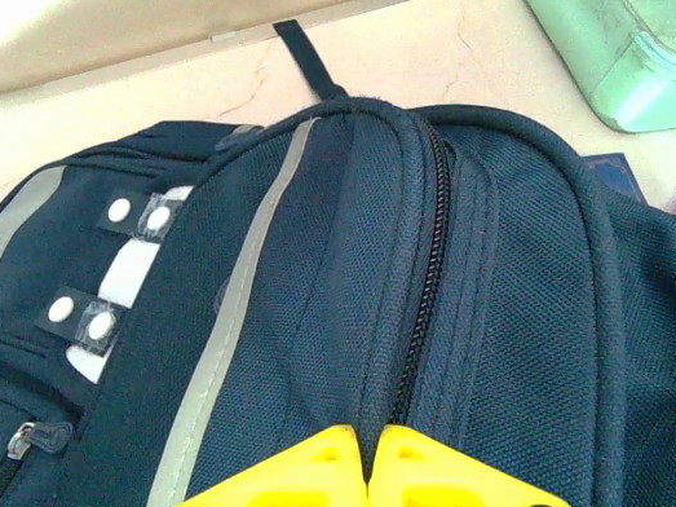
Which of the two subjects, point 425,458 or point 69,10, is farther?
point 69,10

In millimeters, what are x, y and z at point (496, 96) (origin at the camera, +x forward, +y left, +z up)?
(499, -158, 155)

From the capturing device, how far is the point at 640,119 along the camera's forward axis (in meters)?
0.48

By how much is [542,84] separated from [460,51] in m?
0.09

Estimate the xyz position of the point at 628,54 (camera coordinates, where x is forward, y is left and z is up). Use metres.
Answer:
(0.452, -0.265, 0.181)

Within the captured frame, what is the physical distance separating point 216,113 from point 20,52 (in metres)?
0.16

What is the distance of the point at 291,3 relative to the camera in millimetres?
524

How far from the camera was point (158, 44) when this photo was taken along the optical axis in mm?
489

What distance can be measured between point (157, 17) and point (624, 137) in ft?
1.51

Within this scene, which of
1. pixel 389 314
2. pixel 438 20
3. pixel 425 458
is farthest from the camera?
pixel 438 20

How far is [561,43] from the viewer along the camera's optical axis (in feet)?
1.71

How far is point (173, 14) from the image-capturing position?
474 millimetres

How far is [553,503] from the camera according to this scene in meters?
0.06

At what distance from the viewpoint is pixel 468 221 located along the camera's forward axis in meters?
0.11

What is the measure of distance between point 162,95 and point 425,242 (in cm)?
41.0

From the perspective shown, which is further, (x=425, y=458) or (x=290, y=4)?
(x=290, y=4)

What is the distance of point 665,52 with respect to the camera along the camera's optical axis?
0.42 m

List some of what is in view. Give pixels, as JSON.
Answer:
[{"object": "student bag", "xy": [336, 281]}]
